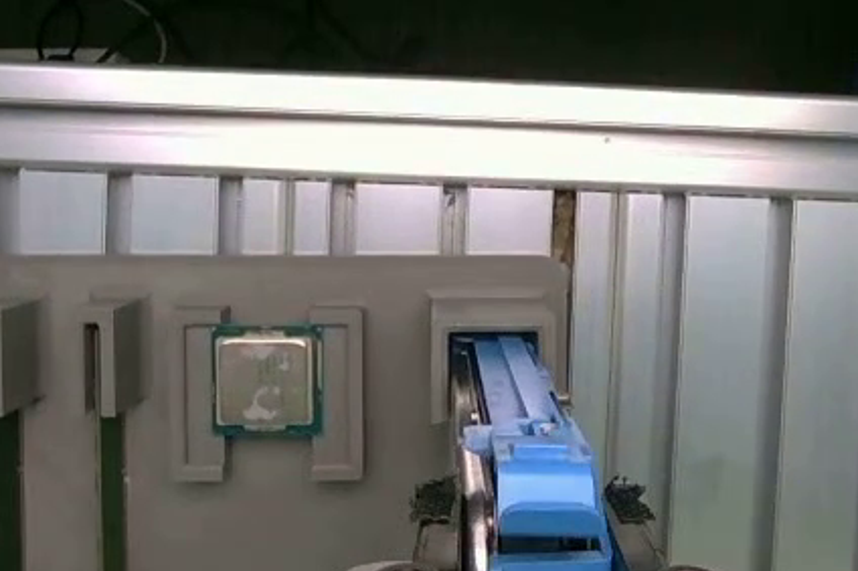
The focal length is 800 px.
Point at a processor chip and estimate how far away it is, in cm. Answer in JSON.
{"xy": [264, 365], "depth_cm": 26.9}
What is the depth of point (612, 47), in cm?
111.7
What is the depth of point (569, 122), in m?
0.290
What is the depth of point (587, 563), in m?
0.127
